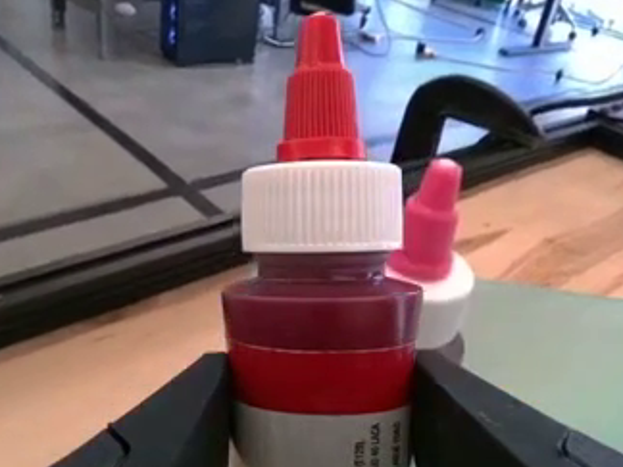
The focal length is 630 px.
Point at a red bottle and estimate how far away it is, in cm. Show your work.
Position in the image: (322, 318)
Edge pixels: (225, 315), (418, 315)
Apparent size = 418 - 225 = 193 px
Actual size ≈ 3.0 cm
Distance = focal length · actual size / apparent size = 630 · 3.0 / 193 = 9.8 cm
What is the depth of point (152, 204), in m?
1.957
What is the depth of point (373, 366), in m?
0.092
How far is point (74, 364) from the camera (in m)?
0.236
